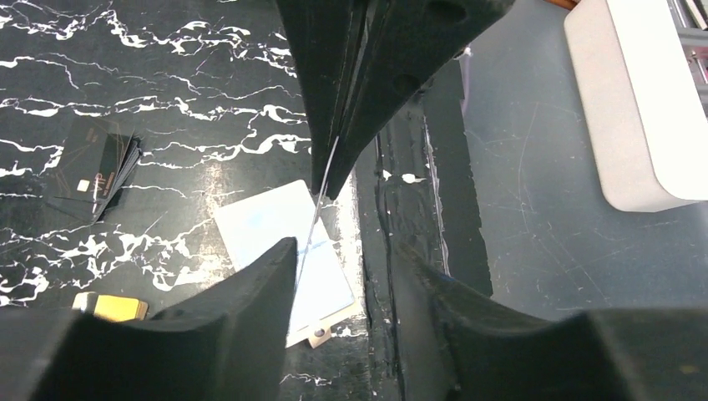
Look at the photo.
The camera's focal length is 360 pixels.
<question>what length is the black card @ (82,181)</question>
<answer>8.9 cm</answer>
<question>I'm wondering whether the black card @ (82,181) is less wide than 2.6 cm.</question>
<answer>no</answer>
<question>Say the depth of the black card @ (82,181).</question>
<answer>35.5 cm</answer>
